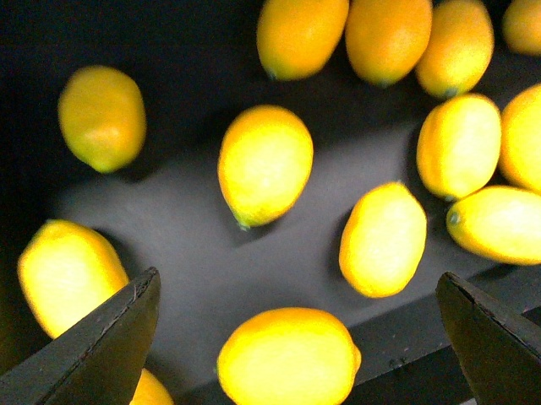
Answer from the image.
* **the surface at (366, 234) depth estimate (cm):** 21.8
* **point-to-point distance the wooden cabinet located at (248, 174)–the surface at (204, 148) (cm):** wooden cabinet not found
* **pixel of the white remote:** not in frame
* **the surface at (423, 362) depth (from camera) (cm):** 24.0
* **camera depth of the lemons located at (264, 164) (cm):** 20.4
